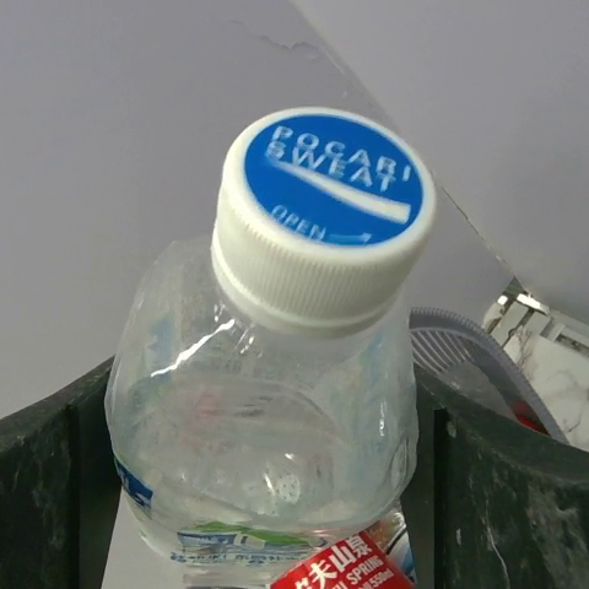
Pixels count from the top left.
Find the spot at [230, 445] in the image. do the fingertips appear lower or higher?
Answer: The fingertips are higher in the image.
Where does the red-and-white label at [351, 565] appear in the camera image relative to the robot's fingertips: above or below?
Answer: In the camera image, the red-and-white label at [351, 565] is below the robot's fingertips.
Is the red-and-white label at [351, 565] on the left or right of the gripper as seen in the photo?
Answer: Right for the red-and-white label at [351, 565].
